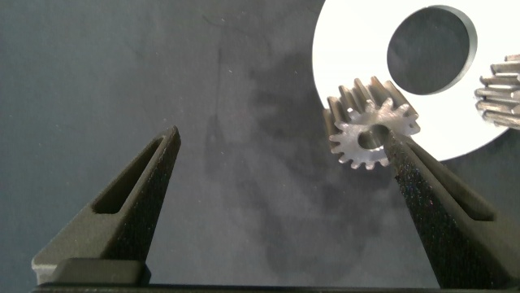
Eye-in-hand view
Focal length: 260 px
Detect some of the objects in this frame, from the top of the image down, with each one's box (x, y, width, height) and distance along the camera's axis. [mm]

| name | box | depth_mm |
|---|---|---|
| white ring plate | [313, 0, 207, 160] | 161 |
| silver metal gear | [474, 55, 46, 75] | 151 |
| silver metal gear | [323, 77, 97, 93] | 123 |

